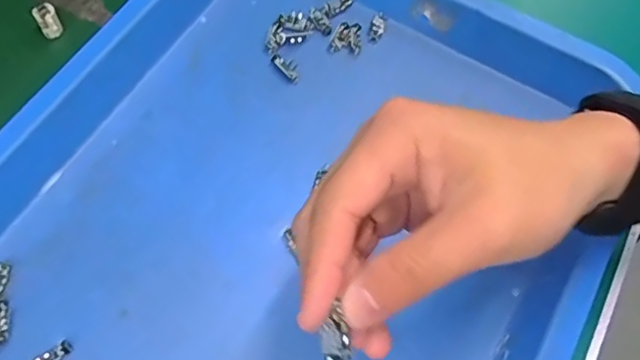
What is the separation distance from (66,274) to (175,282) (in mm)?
65

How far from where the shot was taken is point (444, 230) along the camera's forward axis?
208mm

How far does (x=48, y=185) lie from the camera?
14.53 inches

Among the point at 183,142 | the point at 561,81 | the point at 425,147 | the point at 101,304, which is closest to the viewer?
the point at 425,147

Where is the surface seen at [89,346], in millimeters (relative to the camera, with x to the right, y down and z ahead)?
(-130, 94, 320)

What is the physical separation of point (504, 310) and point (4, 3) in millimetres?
414

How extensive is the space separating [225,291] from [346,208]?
15.2cm

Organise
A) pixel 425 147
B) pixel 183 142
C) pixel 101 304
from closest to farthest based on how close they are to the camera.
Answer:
pixel 425 147
pixel 101 304
pixel 183 142

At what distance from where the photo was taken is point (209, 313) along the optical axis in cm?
33.4

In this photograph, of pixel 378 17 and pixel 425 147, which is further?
pixel 378 17

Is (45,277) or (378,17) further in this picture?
(378,17)

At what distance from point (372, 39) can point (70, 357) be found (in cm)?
29.4

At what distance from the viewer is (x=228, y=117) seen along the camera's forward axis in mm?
384

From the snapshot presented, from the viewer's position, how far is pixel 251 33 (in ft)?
1.403

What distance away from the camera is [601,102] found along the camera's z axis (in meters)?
0.266

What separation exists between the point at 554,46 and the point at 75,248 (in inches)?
13.47

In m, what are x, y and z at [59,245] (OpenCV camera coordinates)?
(-0.159, 0.040, 0.349)

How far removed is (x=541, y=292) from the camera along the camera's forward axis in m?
0.340

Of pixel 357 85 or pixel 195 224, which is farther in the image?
pixel 357 85

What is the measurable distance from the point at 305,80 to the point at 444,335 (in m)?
0.194

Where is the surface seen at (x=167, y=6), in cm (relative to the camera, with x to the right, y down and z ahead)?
(-11.4, -13.0, 43.2)

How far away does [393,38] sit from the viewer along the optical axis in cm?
43.6

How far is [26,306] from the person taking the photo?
32.5cm
